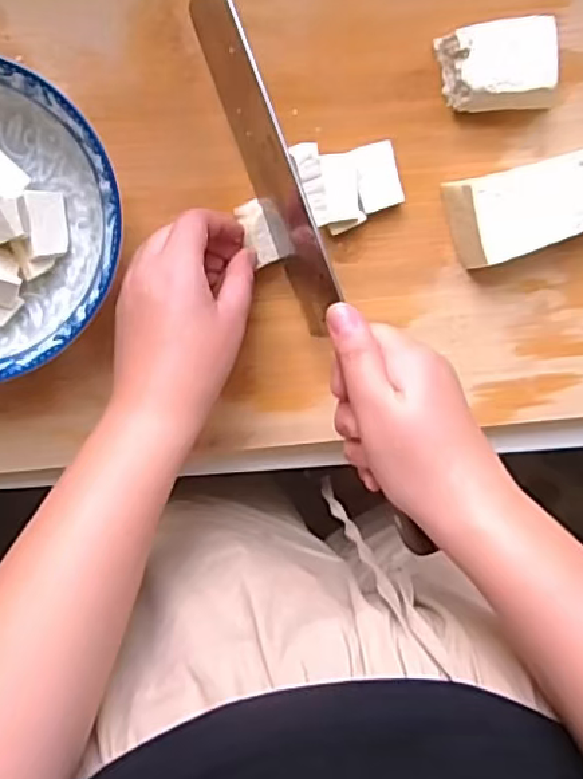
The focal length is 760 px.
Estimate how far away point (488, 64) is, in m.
0.444
